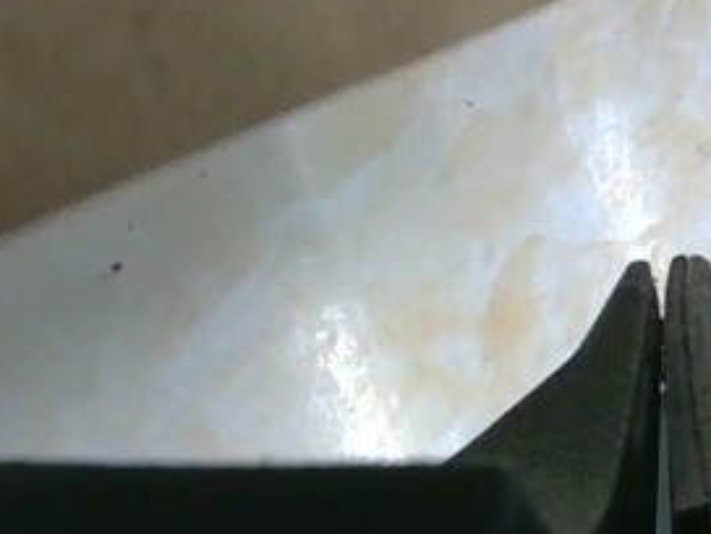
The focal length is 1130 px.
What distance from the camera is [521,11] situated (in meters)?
0.183

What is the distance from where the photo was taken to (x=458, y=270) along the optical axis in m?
0.197

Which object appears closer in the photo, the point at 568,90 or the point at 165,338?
the point at 165,338

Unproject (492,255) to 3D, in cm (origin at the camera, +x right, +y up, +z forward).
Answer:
(2.4, 0.2, 20.0)

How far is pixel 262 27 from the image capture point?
16.0 cm

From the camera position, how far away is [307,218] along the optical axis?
175 millimetres

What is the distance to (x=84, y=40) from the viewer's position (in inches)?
5.81

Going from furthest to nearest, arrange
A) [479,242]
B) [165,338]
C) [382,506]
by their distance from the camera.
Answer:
[479,242] > [165,338] > [382,506]

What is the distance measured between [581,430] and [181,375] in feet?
0.305

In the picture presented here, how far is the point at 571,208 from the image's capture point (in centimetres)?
20.8

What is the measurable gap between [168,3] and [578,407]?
0.084m

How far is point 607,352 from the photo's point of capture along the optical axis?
10.7 centimetres

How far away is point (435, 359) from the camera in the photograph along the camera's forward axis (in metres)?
0.201

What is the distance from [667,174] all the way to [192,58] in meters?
0.106

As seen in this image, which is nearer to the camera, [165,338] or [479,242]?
[165,338]

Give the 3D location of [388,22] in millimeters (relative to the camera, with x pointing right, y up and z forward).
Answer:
(5, 36, 169)

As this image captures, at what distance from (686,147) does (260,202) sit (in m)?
0.096

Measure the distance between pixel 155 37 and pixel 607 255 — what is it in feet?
0.336

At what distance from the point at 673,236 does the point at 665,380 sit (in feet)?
0.439

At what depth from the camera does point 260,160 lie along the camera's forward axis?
0.549ft

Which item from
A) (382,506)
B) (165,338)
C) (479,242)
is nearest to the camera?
(382,506)

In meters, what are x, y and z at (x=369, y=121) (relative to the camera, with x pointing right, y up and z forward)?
(0.002, 0.022, 0.176)

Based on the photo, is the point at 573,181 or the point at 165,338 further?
the point at 573,181
